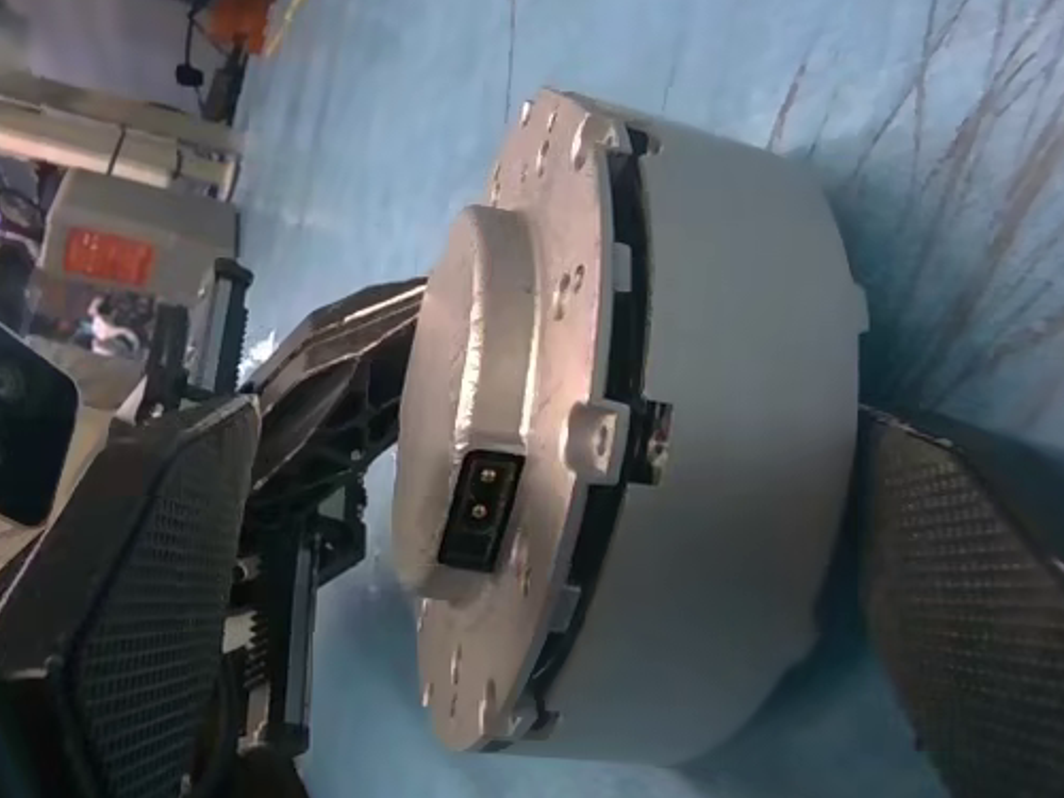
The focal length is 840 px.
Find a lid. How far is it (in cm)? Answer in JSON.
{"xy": [503, 454], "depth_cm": 9.4}
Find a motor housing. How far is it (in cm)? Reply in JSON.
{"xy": [726, 454], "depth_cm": 8.5}
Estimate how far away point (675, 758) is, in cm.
10.5
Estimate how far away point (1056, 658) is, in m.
0.062
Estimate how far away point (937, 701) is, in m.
0.075
